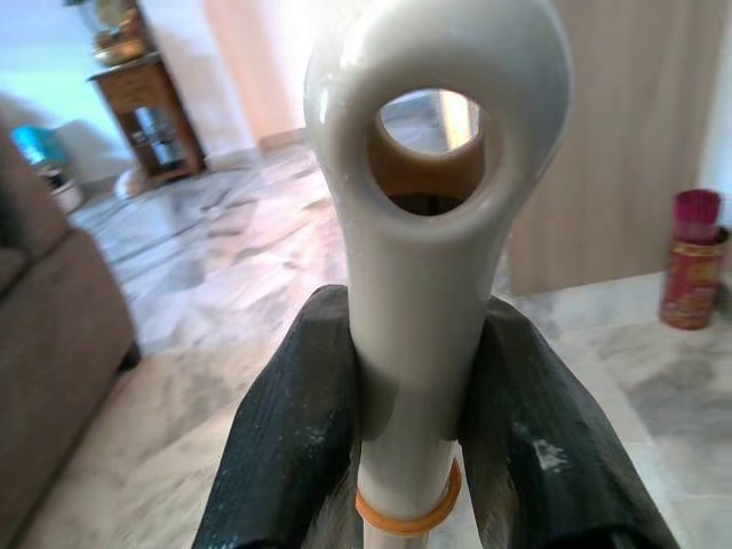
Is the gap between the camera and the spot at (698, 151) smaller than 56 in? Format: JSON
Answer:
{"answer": true}
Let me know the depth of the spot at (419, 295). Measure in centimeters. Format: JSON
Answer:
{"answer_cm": 6.1}
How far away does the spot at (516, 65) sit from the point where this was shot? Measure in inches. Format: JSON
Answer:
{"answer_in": 2.5}
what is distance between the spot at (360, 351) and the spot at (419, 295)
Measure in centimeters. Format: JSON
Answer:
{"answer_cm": 1.6}
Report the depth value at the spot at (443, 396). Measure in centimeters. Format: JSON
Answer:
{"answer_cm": 7.4}
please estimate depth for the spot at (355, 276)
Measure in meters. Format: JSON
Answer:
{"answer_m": 0.065}
